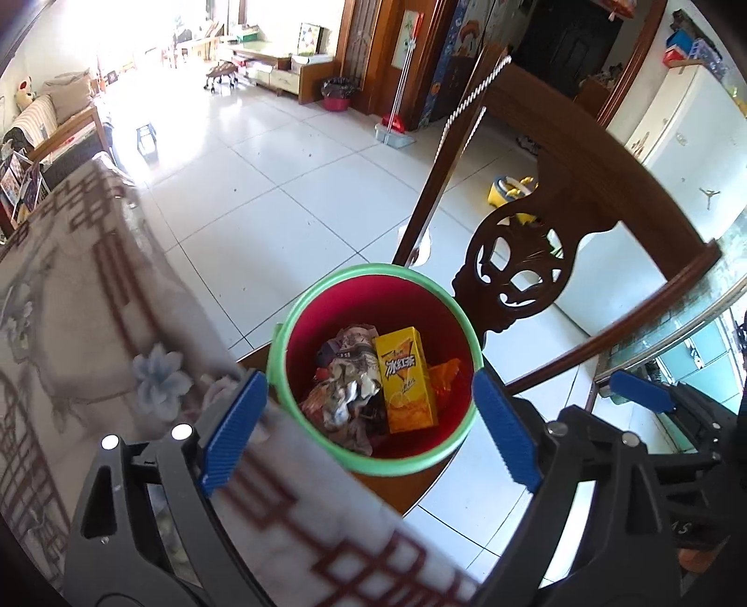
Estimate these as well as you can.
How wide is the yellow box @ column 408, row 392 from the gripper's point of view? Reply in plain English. Looks like 5.9 cm.
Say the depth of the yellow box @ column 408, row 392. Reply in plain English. Maybe 34.0 cm.
